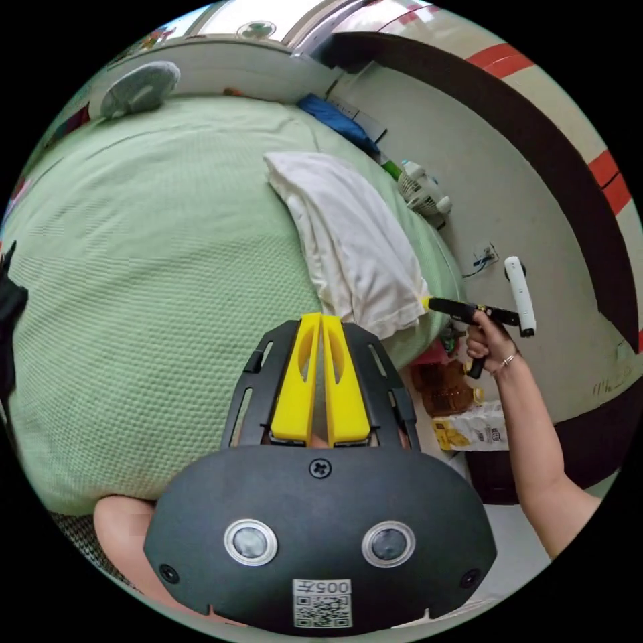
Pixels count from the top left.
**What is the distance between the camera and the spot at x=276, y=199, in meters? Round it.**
0.24

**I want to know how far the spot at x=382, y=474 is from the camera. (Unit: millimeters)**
44

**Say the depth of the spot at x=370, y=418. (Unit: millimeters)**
67

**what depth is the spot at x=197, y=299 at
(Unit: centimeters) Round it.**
16

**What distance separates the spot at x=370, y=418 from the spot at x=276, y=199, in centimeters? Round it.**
30

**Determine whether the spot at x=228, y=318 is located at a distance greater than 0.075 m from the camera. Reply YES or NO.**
YES.

